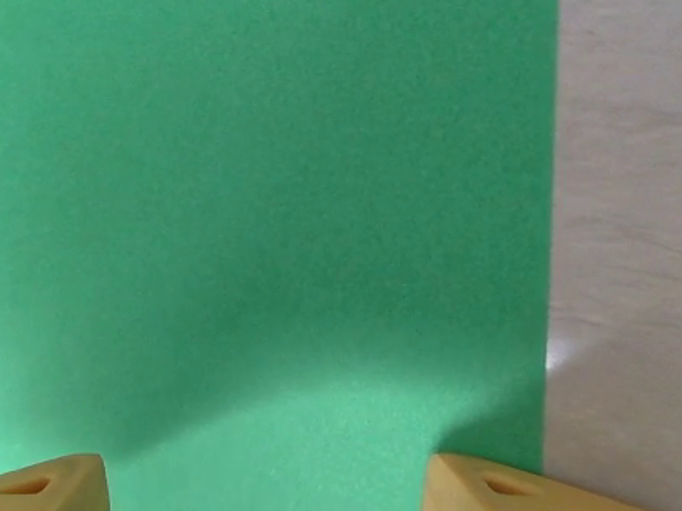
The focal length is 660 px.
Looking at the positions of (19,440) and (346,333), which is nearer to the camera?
(346,333)

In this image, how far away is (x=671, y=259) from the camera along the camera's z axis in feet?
0.224

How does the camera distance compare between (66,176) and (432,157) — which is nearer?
(432,157)

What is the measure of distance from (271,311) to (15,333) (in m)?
0.070

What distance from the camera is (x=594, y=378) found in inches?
3.04

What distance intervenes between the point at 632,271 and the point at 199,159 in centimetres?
5.4

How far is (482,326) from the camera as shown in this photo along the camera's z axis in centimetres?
8.0

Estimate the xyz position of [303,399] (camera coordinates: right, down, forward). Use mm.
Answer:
(-6, 21, 97)

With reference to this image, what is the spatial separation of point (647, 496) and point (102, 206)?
0.084 metres

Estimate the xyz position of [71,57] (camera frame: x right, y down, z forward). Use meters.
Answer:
(-0.040, -0.029, 0.092)

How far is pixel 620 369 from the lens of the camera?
7.5 centimetres

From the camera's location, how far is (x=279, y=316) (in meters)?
0.093

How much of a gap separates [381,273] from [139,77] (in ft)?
0.140

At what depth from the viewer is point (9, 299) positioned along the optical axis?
0.419ft

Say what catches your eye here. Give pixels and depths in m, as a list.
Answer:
- sheet (219,132): 0.086 m

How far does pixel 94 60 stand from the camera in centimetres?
9.1

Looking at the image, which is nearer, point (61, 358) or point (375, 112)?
point (375, 112)

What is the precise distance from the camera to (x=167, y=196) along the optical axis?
9.4 centimetres
